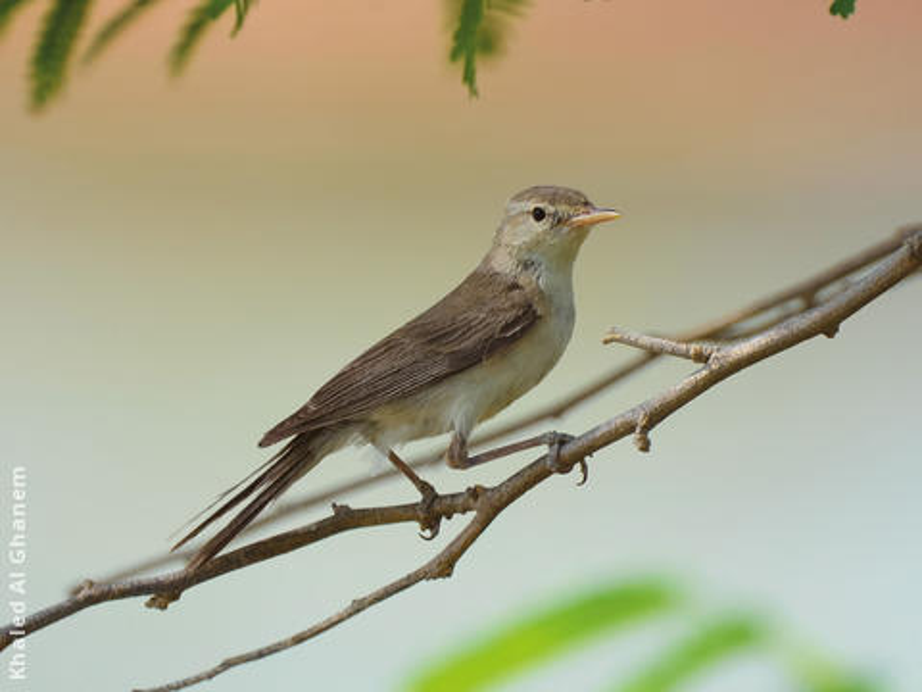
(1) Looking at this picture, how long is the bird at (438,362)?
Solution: 135 mm
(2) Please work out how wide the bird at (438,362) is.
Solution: 40 mm
